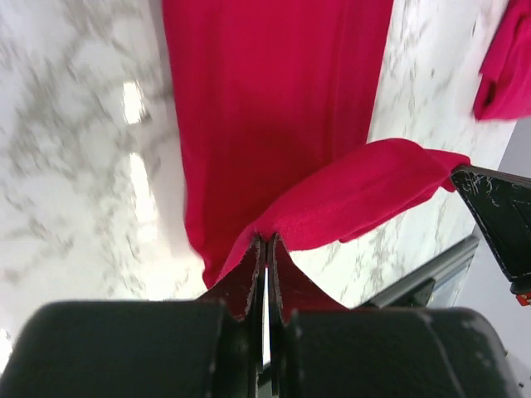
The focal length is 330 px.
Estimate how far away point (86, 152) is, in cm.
16.9
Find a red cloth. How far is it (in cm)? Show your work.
Position in the image: (504, 93)
Opposite edges: (502, 18), (502, 118)
Size in pixels = 118 - 18 = 100 px
True size: about 13.0 cm
Distance = focal length * true size / size in pixels = 330 * 13.0 / 100 = 42.9 cm
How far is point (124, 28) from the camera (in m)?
0.157
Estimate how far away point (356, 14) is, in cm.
24.2
